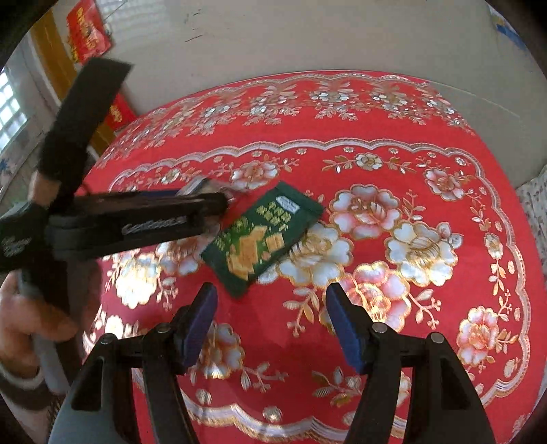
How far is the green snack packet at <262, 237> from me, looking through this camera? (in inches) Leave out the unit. 6.0
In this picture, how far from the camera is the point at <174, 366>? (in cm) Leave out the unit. 6.1
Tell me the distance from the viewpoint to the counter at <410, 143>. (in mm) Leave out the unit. 189
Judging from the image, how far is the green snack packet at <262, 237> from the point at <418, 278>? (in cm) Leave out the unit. 12.0
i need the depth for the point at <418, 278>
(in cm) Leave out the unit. 12.0
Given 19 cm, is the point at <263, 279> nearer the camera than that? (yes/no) Yes.
